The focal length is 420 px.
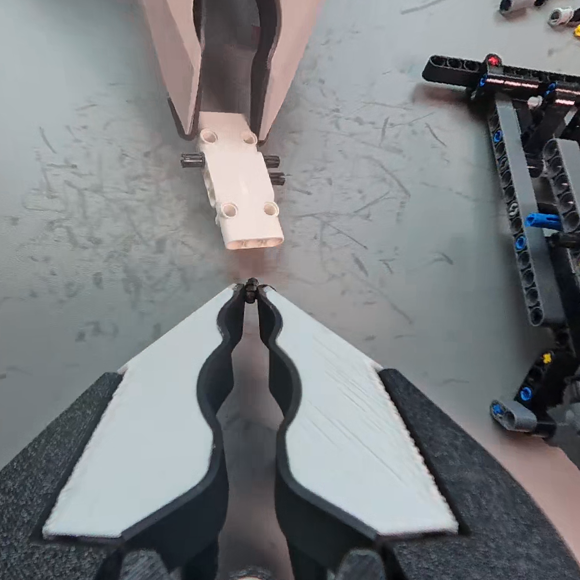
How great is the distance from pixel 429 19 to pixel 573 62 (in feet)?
0.25

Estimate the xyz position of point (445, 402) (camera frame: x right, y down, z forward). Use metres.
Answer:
(0.059, 0.044, 0.164)

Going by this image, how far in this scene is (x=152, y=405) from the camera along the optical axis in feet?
0.27

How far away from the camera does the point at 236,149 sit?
168 mm

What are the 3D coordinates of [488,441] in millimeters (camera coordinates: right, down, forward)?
(74, 59, 161)

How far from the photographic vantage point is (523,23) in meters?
0.24

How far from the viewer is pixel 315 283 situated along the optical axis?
0.17 metres

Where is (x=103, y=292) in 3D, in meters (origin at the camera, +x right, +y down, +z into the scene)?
(-0.072, 0.002, 0.156)

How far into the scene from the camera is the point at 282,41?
0.16m

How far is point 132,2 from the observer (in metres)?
0.21

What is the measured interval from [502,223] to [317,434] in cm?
15.8

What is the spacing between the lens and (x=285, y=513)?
0.236ft

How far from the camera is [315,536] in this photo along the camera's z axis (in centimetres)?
6.8

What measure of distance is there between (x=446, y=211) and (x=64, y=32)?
18.8cm

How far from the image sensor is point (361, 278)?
17.7 cm

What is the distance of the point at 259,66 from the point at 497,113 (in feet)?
0.37
